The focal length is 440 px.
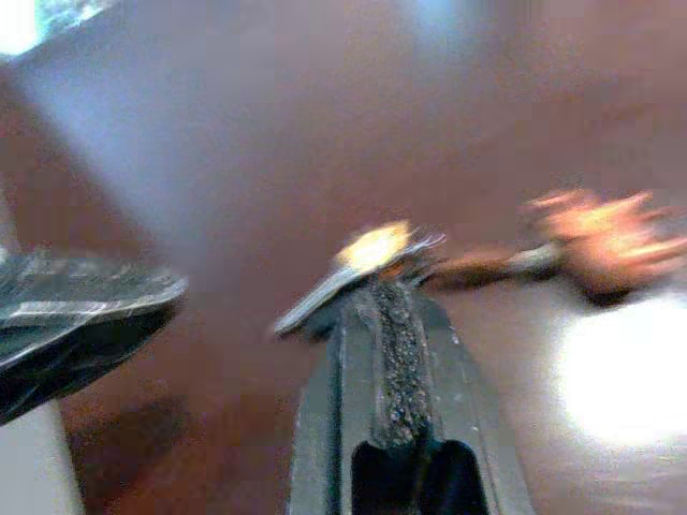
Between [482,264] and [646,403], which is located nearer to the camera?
[646,403]

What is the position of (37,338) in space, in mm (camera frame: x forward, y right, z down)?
(89, -63, 18)

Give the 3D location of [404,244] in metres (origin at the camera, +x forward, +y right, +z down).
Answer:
(0.145, 0.021, -0.003)

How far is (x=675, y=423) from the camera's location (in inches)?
3.77

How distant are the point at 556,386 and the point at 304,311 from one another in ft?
0.25

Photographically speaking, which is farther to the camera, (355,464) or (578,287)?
(578,287)

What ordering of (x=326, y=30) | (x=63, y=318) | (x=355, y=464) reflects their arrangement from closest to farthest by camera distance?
(x=355, y=464), (x=63, y=318), (x=326, y=30)

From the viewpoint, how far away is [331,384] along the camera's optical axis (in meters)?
0.07

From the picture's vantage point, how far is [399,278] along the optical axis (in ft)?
0.45

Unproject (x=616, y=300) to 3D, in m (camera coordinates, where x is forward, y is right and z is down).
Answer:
(0.116, 0.074, 0.013)

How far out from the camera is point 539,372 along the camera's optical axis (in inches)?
4.36

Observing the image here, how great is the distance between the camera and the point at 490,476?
2.37 inches

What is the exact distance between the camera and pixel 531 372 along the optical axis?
0.365ft

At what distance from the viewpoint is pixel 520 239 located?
13.2 centimetres

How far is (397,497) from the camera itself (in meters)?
0.07

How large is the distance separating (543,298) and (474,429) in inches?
2.71

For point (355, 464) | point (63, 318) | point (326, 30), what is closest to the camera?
point (355, 464)

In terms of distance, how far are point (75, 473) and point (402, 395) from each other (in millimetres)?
119

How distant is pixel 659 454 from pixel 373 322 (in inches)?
2.74

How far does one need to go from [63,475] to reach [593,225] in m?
0.17

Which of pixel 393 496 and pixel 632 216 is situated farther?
pixel 632 216

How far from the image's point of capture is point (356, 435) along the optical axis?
0.07 metres

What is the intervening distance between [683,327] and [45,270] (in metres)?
0.15
